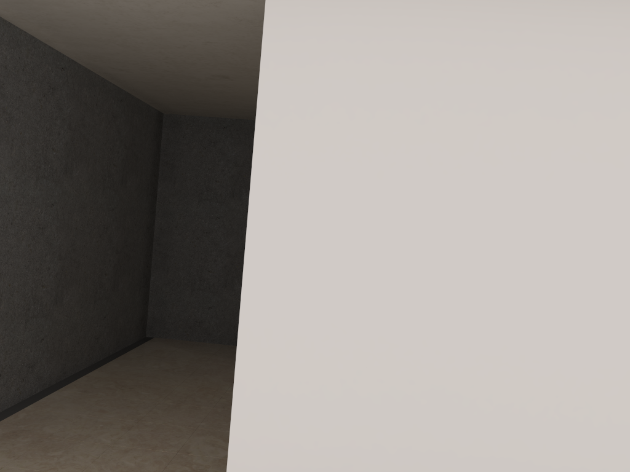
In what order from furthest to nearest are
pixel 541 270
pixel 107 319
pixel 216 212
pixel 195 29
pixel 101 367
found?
pixel 216 212 > pixel 107 319 > pixel 101 367 > pixel 195 29 > pixel 541 270

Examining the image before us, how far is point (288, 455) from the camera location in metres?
2.17

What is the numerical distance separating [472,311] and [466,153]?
0.61 metres

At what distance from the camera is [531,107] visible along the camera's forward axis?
208 cm

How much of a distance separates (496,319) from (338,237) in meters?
0.69

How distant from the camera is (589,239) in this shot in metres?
2.07

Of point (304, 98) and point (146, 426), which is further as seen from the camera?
point (146, 426)

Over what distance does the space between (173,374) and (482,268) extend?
3433mm

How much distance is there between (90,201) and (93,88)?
93cm

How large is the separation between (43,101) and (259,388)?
279cm

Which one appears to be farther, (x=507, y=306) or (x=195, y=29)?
(x=195, y=29)

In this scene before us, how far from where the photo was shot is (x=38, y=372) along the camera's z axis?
4020 millimetres

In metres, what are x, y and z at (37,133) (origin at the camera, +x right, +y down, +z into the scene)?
(-1.91, -0.70, 3.75)

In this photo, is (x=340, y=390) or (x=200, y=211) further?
(x=200, y=211)

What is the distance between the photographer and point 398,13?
212 centimetres

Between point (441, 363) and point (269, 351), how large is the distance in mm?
677

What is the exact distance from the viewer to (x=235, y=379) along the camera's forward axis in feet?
7.17

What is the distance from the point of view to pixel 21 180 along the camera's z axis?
362cm

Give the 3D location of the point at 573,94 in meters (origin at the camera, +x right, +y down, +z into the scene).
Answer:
(0.98, -0.54, 2.07)

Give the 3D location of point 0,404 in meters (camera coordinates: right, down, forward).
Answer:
(-2.08, 1.11, 3.60)

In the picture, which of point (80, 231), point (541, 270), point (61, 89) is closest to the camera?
point (541, 270)

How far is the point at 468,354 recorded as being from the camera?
6.94 ft

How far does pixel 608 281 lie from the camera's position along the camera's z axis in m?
2.07
